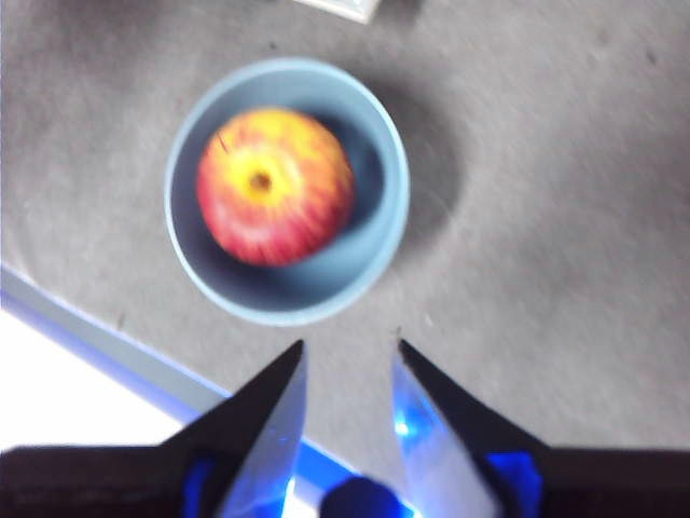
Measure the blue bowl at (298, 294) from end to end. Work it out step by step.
Actual span ≈ 12.5 cm
Edges: (286, 58), (286, 325)
Span in pixels = 325 - 58 = 267 px
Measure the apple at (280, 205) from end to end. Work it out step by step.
Actual span ≈ 7.3 cm
Edges: (250, 111), (299, 260)
Span in pixels = √((299 - 250)² + (260 - 111)²) = 157 px
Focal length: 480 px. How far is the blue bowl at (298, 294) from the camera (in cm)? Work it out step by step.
Depth = focal length · actual span / span in pixels = 480 · 12.5 / 267 = 22.5 cm
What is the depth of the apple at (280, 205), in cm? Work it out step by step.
Depth = focal length · actual span / span in pixels = 480 · 7.3 / 157 = 22.3 cm
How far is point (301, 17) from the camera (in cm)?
29.0
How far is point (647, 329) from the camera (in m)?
0.235
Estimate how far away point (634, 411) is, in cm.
23.5
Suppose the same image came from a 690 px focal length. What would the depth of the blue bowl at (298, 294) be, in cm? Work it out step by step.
Depth = focal length · actual span / span in pixels = 690 · 12.5 / 267 = 32.3 cm
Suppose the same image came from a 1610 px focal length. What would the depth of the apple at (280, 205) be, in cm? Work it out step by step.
Depth = focal length · actual span / span in pixels = 1610 · 7.3 / 157 = 74.9 cm
